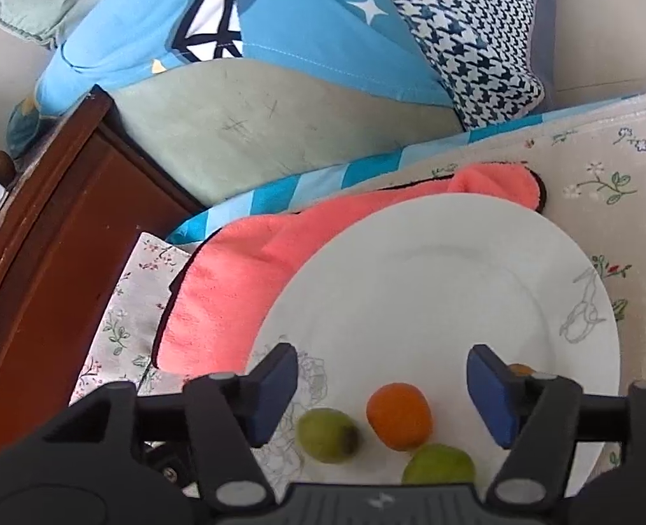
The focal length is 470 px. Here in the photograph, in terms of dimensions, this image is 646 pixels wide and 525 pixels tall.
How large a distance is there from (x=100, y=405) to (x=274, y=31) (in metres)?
0.286

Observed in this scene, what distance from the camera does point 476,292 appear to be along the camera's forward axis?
229mm

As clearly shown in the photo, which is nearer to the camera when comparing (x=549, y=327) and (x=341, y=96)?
(x=549, y=327)

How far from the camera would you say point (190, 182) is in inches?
20.23

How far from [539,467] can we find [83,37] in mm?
476

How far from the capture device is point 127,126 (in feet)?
1.530

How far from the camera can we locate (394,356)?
0.791 ft

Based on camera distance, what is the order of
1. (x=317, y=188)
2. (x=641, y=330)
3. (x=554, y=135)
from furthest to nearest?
(x=317, y=188), (x=554, y=135), (x=641, y=330)

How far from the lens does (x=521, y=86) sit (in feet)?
1.404

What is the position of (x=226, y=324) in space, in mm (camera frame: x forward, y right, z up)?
(322, -67, -43)

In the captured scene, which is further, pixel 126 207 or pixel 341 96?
pixel 126 207

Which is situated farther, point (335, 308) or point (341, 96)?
point (341, 96)

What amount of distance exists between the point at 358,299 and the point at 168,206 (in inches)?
12.61

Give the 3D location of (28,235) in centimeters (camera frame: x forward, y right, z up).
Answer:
(37.8, -27.5, 2.1)

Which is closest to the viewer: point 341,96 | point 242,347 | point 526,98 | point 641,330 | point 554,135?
point 641,330

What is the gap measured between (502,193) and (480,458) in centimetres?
14.0

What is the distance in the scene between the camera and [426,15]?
0.344 metres

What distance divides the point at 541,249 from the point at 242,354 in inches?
7.80

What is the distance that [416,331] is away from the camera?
24.0 centimetres

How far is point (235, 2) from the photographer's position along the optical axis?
0.287 meters

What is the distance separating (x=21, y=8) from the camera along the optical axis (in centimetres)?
56.1

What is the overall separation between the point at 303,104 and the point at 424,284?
0.186 m

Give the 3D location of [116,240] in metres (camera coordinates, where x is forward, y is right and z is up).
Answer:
(0.455, -0.214, 0.021)
